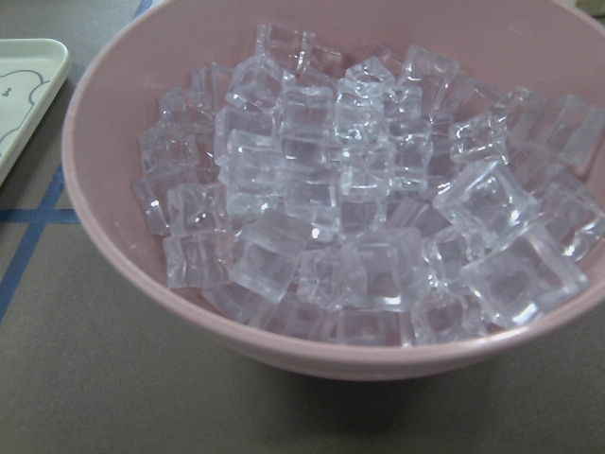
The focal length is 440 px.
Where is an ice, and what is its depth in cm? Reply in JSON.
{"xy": [524, 279], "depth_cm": 13.2}
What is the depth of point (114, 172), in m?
0.16
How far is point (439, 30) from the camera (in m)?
0.21
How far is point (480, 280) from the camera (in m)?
0.14
